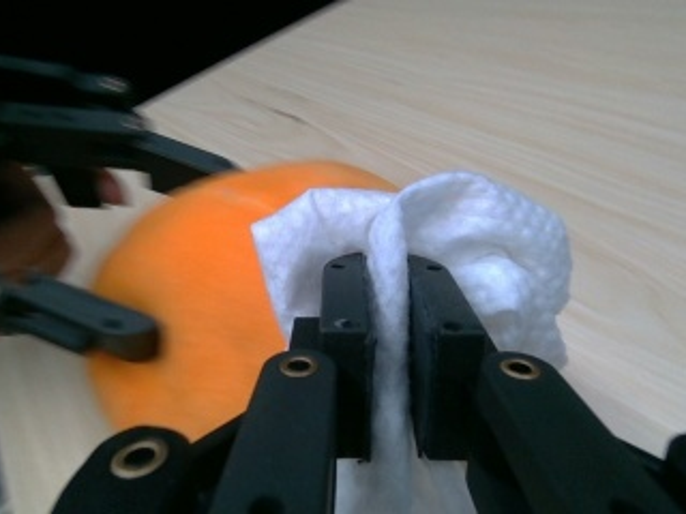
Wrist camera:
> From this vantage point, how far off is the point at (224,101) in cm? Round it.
44
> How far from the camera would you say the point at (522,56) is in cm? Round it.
37
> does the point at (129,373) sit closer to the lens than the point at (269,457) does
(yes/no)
no
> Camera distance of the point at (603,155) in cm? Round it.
26
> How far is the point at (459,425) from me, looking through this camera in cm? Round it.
7
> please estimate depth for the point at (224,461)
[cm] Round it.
6
